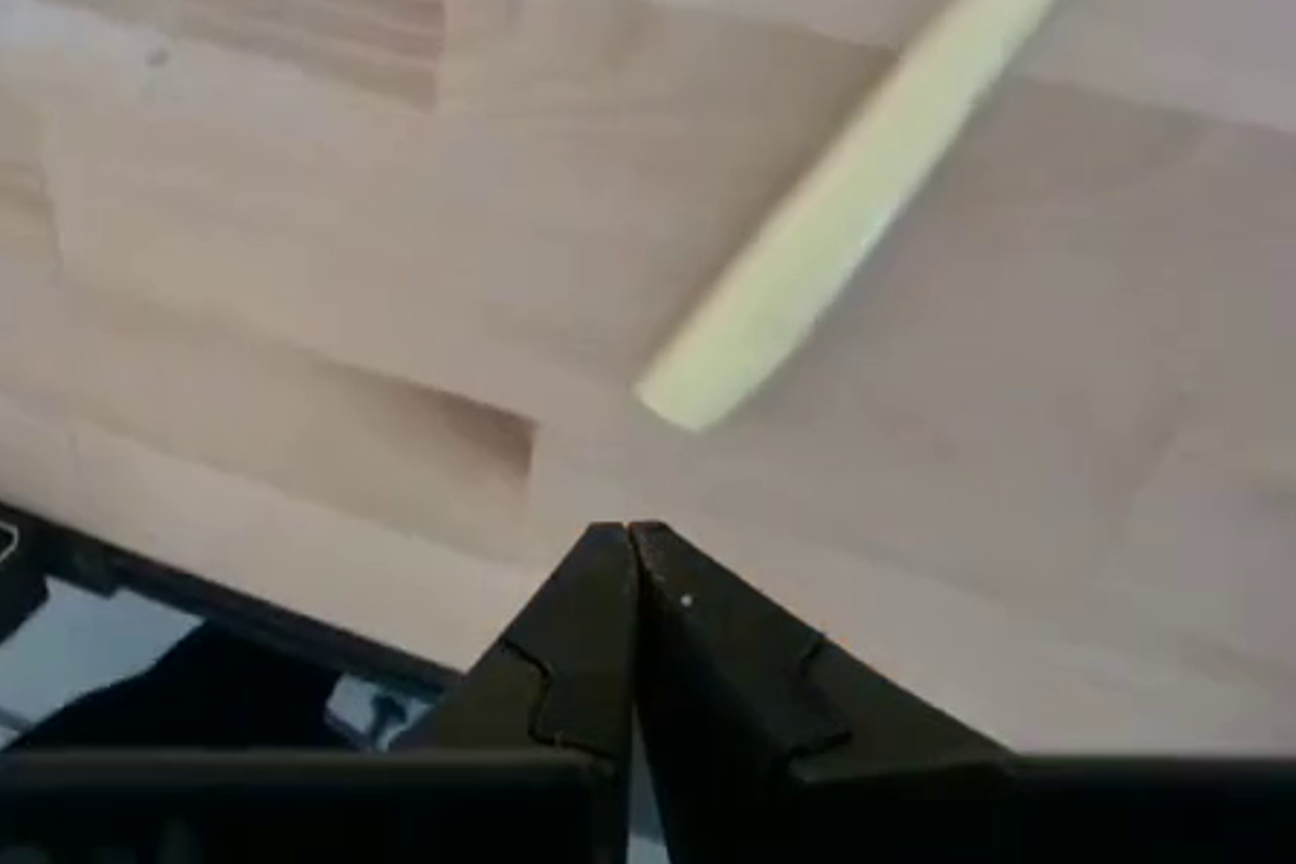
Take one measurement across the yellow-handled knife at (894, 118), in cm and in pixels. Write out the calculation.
Real size ≈ 1.5 cm
Endpoints: (869, 97), (940, 157)
Size in pixels = √((940 - 869)² + (157 - 97)²) = 93 px
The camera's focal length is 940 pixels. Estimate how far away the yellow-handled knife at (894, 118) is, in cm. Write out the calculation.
Distance from the camera = focal length · real size / size in pixels = 940 · 1.5 / 93 = 15.2 cm
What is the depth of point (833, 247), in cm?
16.2
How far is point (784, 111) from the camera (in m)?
0.166
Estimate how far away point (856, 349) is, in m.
0.184
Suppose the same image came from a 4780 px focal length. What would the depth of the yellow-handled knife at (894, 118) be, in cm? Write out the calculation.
Distance from the camera = focal length · real size / size in pixels = 4780 · 1.5 / 93 = 77.1 cm
